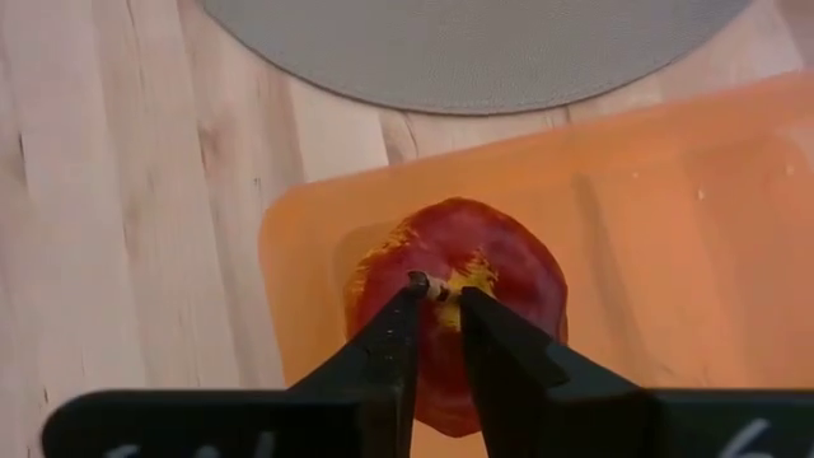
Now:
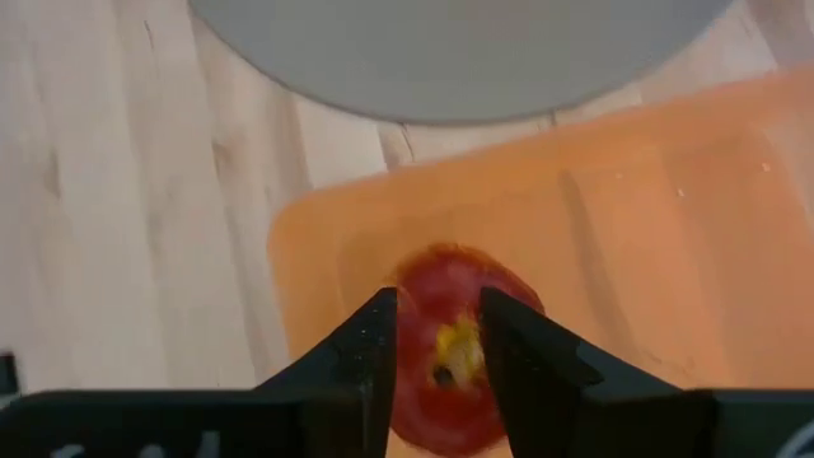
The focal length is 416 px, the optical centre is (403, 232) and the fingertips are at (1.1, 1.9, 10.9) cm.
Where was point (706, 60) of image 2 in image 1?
[730, 55]
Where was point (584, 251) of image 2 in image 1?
[597, 254]
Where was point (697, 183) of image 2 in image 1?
[718, 185]
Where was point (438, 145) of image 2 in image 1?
[444, 137]
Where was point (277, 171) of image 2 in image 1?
[269, 161]
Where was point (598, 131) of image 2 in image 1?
[615, 128]
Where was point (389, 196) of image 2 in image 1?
[391, 191]
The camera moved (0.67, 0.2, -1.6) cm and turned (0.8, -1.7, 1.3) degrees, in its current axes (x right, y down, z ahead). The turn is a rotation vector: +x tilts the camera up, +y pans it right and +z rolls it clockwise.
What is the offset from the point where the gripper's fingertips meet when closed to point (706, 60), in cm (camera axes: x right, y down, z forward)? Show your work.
Same point in image 1: (730, 55)
Lens distortion: small
With the camera's turn undone = (730, 55) rotated by (-0.8, 1.7, -1.3) degrees = (744, 50)
Shift in x = 744 − 706 = 38 px
Pixels from centre = 744 − 403 = 341 px
Depth = (focal length × move right − pixels from centre × move ahead) / shift = (416 × 0.67 − 341 × (-1.6)) / 38 = (278.72 − (-545.6)) / 38 = 824.32 / 38 = 21.7 cm
Right of the camera ≈ 16.0 cm
Down from the camera ≈ -9.1 cm
From the fingertips = (right, down, depth) − fingertips = (16.0, -9.1, 21.7) − (1.1, 1.9, 10.9) = (14.9, -11.0, 10.8) cm
If I closed now, would that point be between the fingertips? no
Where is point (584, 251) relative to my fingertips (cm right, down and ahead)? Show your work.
Same point in image 1: (597, 254)
Lens distortion: small
With the camera's turn undone = (597, 254) rotated by (-0.8, 1.7, -1.3) degrees = (613, 256)
Shift in x = 613 − 584 = 29 px
Pixels from centre = 613 − 403 = 210 px
Depth = (focal length × move right − pixels from centre × move ahead) / shift = (416 × 0.67 − 210 × (-1.6)) / 29 = (278.72 − (-336)) / 29 = 614.72 / 29 = 21.2 cm
Right of the camera = (x − centre x) × depth / focal length = (584 − 403) × 21.2 / 416 = 9.2 cm
Down from the camera = (y − centre y) × depth / focal length = (251 − 232) × 21.2 / 416 = 1.0 cm
From the fingertips = (right, down, depth) − fingertips = (9.2, 1.0, 21.2) − (1.1, 1.9, 10.9) = (8.1, -0.9, 10.3) cm
If I closed now, would that point be between the fingertips? no
